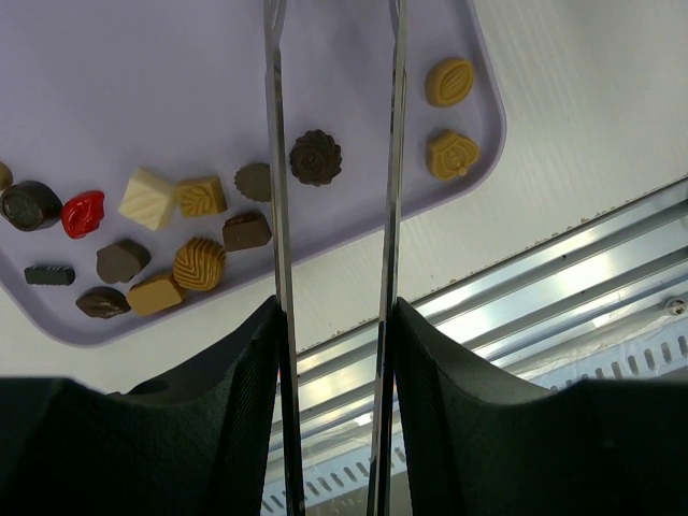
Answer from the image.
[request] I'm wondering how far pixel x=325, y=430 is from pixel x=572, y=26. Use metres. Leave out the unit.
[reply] 0.294
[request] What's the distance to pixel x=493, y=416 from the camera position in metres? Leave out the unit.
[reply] 0.044
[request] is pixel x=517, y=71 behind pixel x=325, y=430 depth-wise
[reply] no
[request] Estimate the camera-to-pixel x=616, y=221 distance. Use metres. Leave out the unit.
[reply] 0.247
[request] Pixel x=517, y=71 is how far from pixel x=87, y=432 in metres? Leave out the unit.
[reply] 0.240
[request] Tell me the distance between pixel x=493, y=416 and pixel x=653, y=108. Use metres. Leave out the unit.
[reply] 0.253
